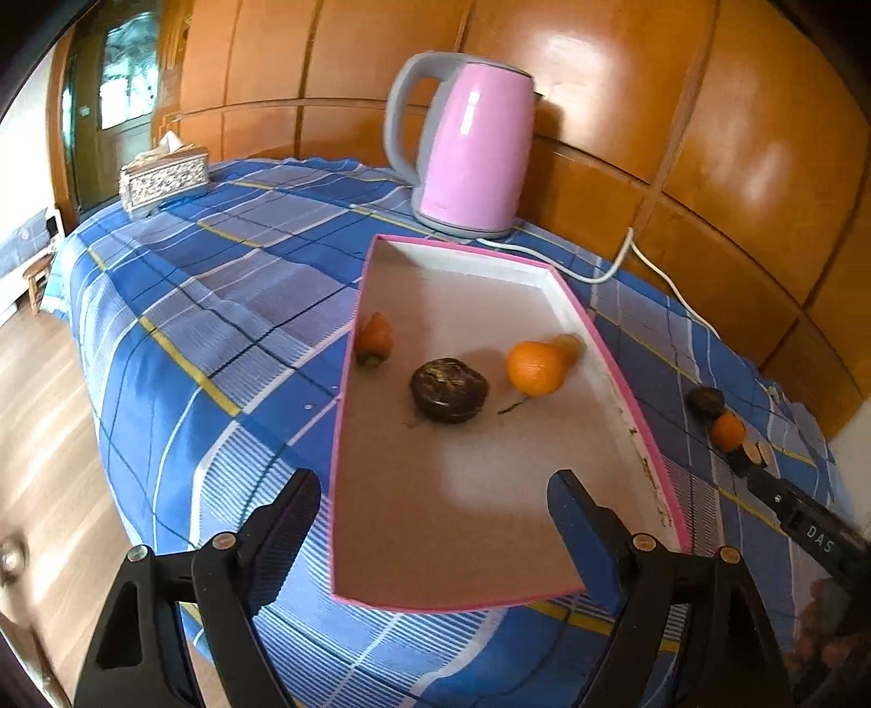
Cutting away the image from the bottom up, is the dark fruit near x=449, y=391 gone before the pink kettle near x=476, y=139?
yes
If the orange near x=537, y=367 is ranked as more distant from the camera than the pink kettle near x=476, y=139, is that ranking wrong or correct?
wrong
